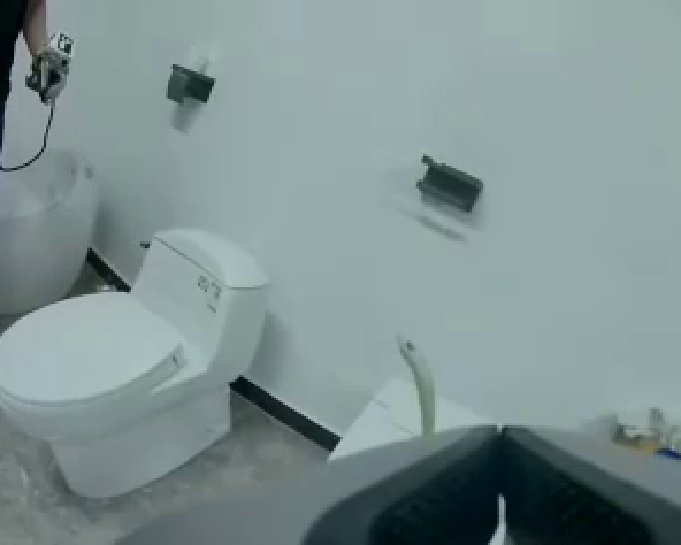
real distance the surface at [599, 352] to the brush handle @ [422, 380] (metres): 0.767
farther one between the brush handle @ [422, 380] and the surface at [339, 58]: surface at [339, 58]
the surface at [332, 359] range from camera (metres): 1.270
